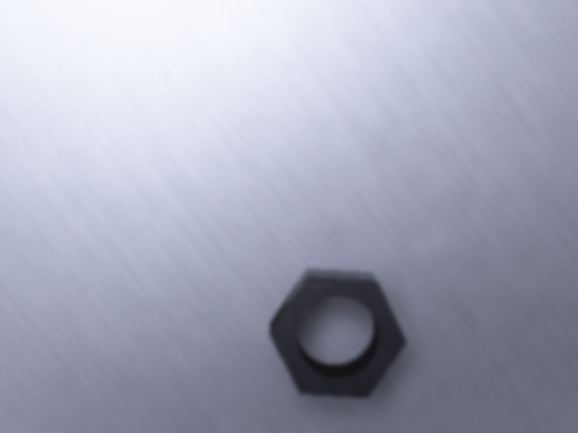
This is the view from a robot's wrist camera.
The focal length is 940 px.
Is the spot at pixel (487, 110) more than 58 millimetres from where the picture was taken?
yes

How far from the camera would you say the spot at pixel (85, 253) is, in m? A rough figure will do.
0.13

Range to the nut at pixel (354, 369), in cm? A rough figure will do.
13

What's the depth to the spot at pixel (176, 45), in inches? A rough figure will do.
5

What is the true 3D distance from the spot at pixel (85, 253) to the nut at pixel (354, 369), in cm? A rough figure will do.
4

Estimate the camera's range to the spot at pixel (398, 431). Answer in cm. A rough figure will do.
13

